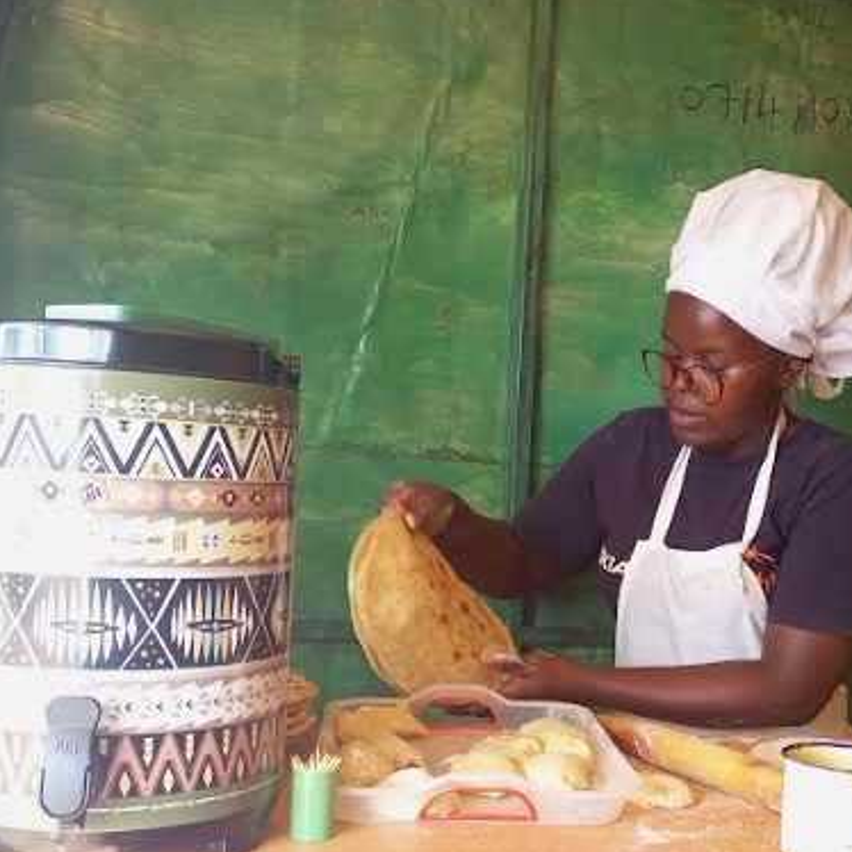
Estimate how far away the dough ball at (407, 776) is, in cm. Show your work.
Opposite edges: (381, 780), (433, 779)
Actual size ≈ 5.1 cm
Size in pixels = sqrt((433 - 381)^2 + (780 - 779)^2) = 52 px
Focal length ≈ 1090 px
Depth = focal length * actual size / size in pixels = 1090 * 5.1 / 52 = 106.9 cm
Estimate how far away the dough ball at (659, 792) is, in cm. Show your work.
Opposite edges: (635, 786), (695, 799)
Actual size ≈ 6.5 cm
Size in pixels = sqrt((695 - 635)^2 + (799 - 786)^2) = 61 px
Depth = focal length * actual size / size in pixels = 1090 * 6.5 / 61 = 116.1 cm
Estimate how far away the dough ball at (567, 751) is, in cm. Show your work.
Opposite edges: (544, 740), (595, 756)
Actual size ≈ 5.8 cm
Size in pixels = sqrt((595 - 544)^2 + (756 - 740)^2) = 53 px
Depth = focal length * actual size / size in pixels = 1090 * 5.8 / 53 = 119.3 cm
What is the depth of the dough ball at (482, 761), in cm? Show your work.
Opposite edges: (443, 763), (520, 764)
Actual size ≈ 7.9 cm
Size in pixels = sqrt((520 - 443)^2 + (764 - 763)^2) = 77 px
Depth = focal length * actual size / size in pixels = 1090 * 7.9 / 77 = 111.8 cm
